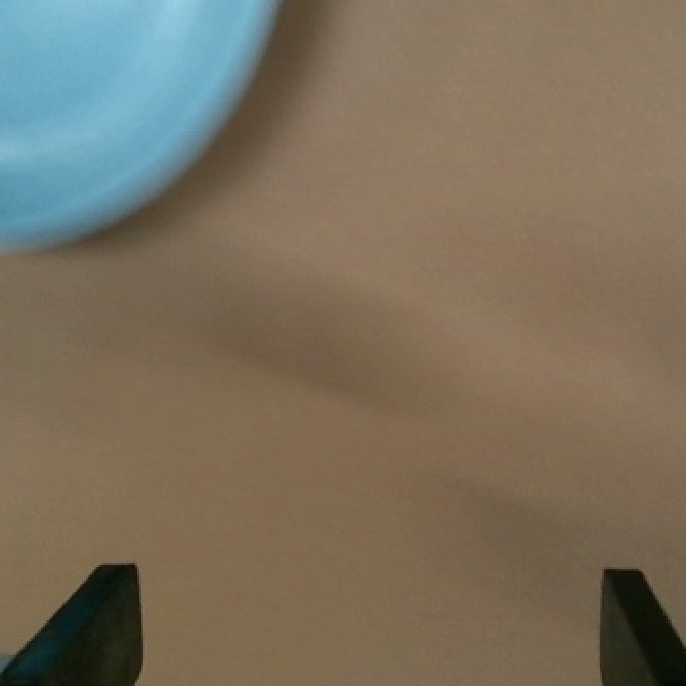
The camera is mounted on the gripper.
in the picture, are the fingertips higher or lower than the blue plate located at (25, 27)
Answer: lower
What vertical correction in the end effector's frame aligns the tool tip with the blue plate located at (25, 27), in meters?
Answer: 0.141 m up
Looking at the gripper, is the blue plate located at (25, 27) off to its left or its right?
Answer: left
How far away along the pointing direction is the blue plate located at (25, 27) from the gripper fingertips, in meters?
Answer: about 0.082 m
